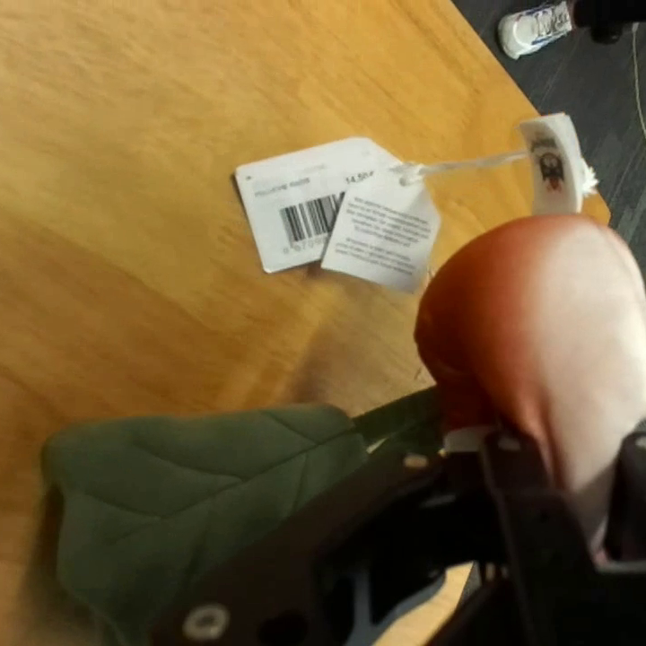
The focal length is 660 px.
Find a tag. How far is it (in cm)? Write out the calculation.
Location: (385, 231)
Edges: (370, 280), (400, 174)
Size in the image = √((400 - 370)² + (280 - 174)²) = 110 px
Physical size ≈ 3.8 cm
Depth = focal length × physical size / size in the image = 660 × 3.8 / 110 = 22.8 cm
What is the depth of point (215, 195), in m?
0.185
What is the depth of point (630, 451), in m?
0.129
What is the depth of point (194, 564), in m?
0.144
